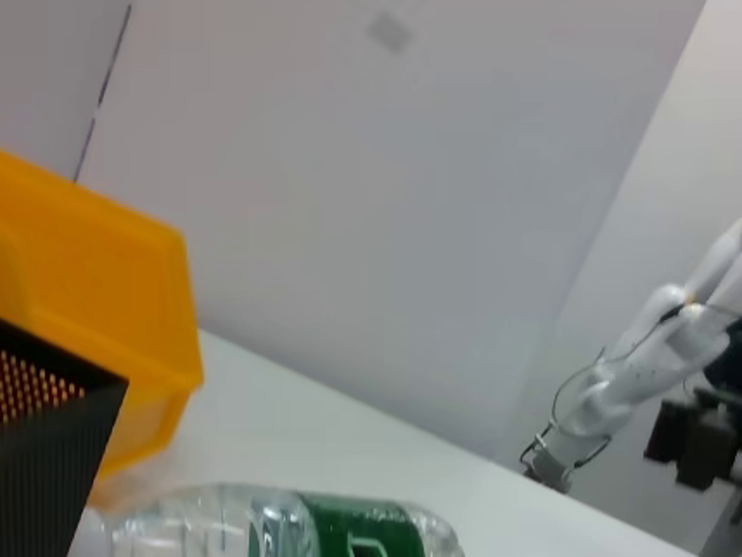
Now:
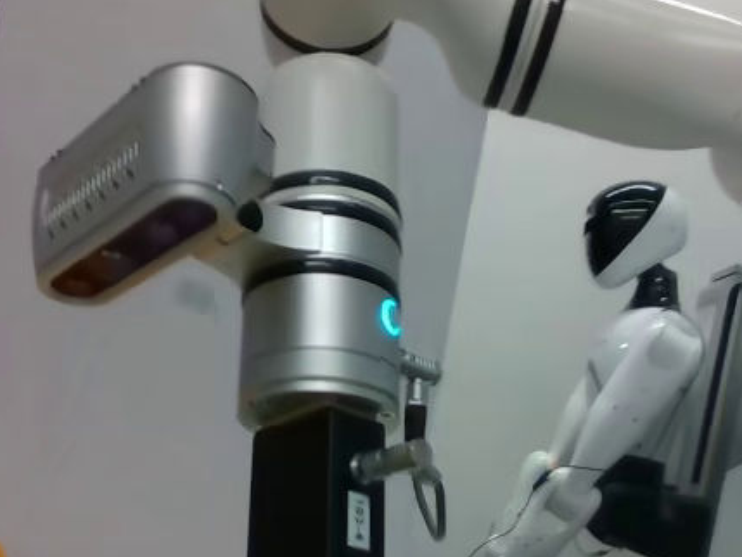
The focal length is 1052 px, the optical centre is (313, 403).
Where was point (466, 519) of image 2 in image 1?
[576, 340]
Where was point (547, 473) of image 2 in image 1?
[678, 307]
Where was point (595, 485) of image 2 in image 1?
[726, 329]
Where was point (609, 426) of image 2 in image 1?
out of view
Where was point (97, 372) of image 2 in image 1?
[272, 98]
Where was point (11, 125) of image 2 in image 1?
out of view
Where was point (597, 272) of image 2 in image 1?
out of view
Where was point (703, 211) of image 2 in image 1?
out of view
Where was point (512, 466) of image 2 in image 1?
[638, 296]
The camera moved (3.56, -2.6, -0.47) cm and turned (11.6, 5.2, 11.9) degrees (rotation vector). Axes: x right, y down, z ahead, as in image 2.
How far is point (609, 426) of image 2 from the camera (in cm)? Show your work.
Match in image 1: out of view, so can't triangulate
Depth ≈ 189.7 cm
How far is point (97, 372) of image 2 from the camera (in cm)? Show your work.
Match in image 1: (272, 98)
Lens distortion: small
Without the rotation = (272, 98) rotated by (-11.6, -5.2, -11.9) degrees = (140, 340)
Disparity in x = 140 - 97 = 43 px
Pixels from centre = 140 - 313 = -173 px
Depth = (focal length × move right - pixels from centre × move ahead) / disparity = (1052 × 3.56 - (-173) × (-0.47)) / 43 = (3745.12 - 81.31) / 43 = 3663.81 / 43 = 85.2 cm
